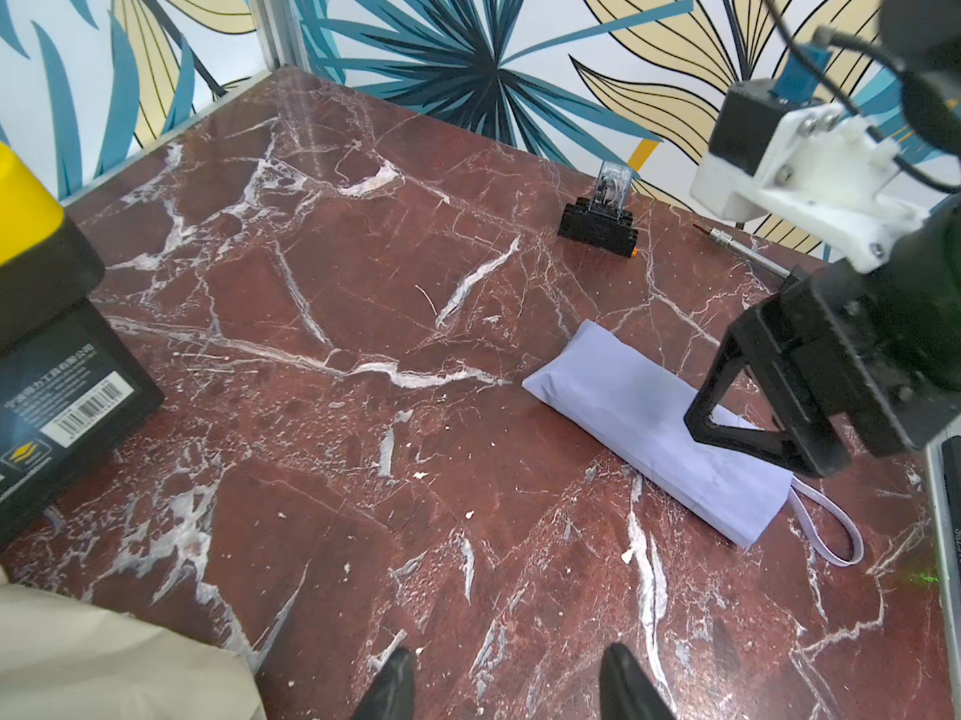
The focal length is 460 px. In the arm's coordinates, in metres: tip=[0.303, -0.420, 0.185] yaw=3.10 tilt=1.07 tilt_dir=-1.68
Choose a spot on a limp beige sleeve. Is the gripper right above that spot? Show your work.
Limp beige sleeve: at (35, 689)
Where the gripper would land: (469, 706)
Offset right in the picture ≈ -0.195 m
Offset up in the picture ≈ 0.005 m
Picture right, in the arm's axes = (cos(yaw), sin(yaw)) = (cos(3.10), sin(3.10)) = (-0.999, 0.042)
Picture up, in the arm's axes = (-sin(yaw), cos(yaw)) = (-0.042, -0.999)
Move = offset right × picture right + offset up × picture up = -0.195 × (-0.999, 0.042) + 0.005 × (-0.042, -0.999) = (0.195, -0.013) m
Target = tip + move = (0.303, -0.420) + (0.195, -0.013) = (0.498, -0.433) m
Length of the move = √(0.195² + (-0.013)²) = 0.195 m
Lined up (within 0.02 m)? 0.195 ≥ 0.02, so no
